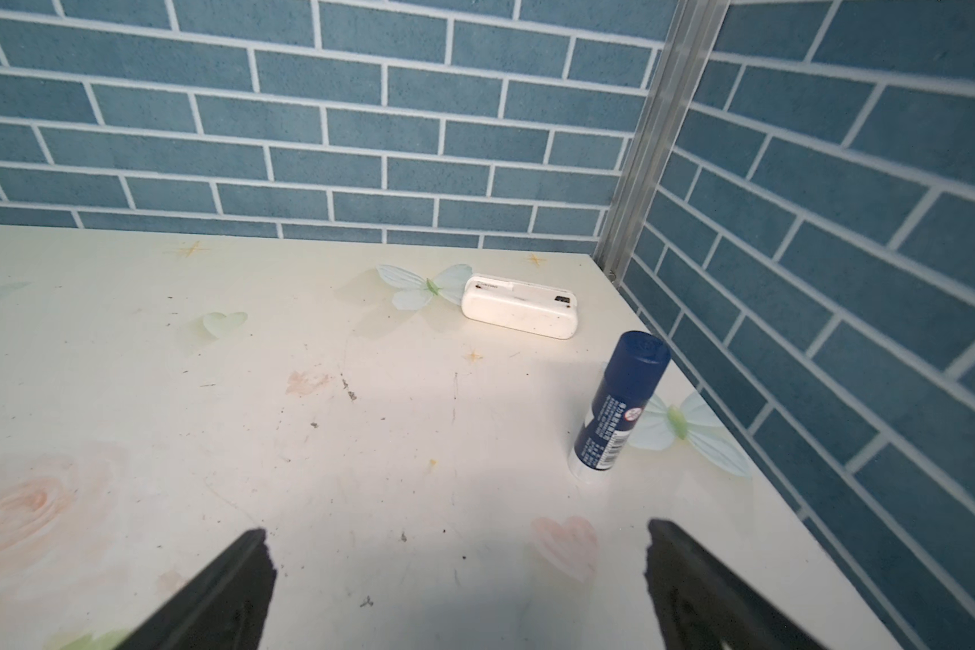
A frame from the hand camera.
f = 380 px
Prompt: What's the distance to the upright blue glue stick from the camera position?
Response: 0.205 metres.

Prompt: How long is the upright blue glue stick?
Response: 0.098 metres.

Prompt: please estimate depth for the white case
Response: 0.345 metres.

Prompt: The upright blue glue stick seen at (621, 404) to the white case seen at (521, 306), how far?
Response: 0.152 metres.

